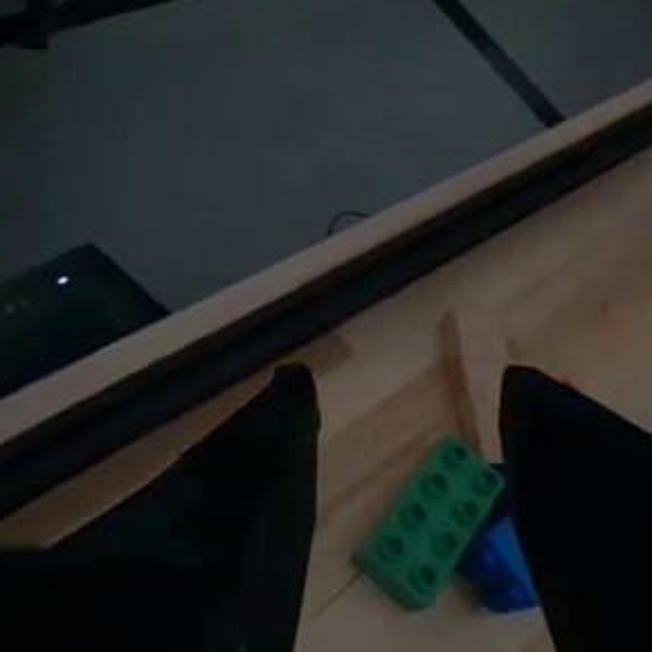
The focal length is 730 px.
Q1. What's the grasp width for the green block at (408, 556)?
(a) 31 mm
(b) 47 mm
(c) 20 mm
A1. (a)

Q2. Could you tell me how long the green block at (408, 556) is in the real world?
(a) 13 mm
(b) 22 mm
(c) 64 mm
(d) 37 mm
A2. (c)

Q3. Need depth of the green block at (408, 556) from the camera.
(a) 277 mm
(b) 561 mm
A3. (a)

